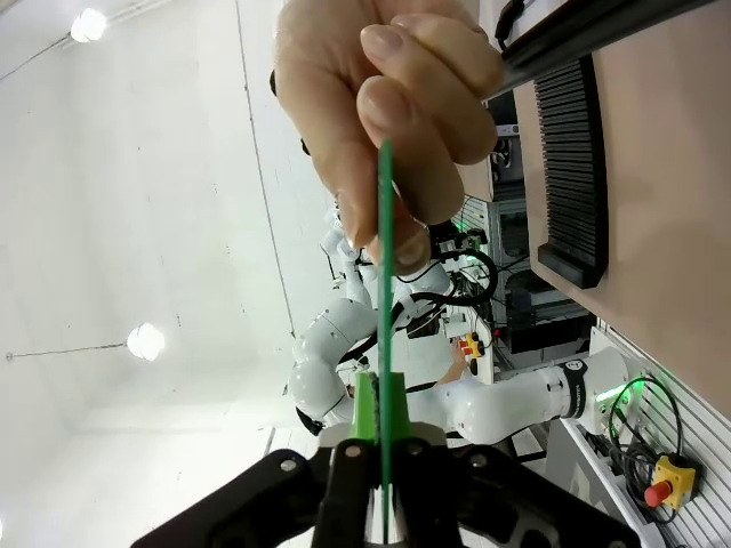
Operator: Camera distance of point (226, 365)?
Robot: 5506 mm
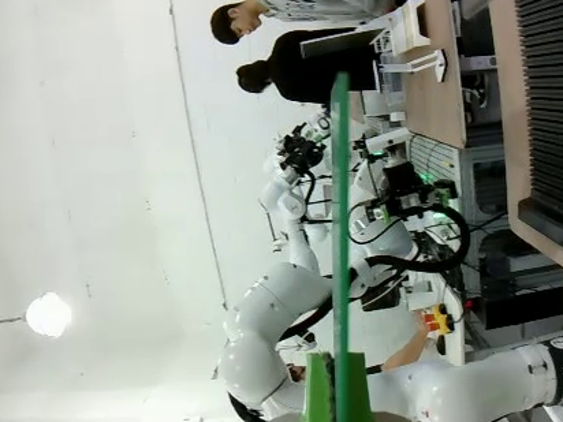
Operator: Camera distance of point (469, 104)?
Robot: 1726 mm
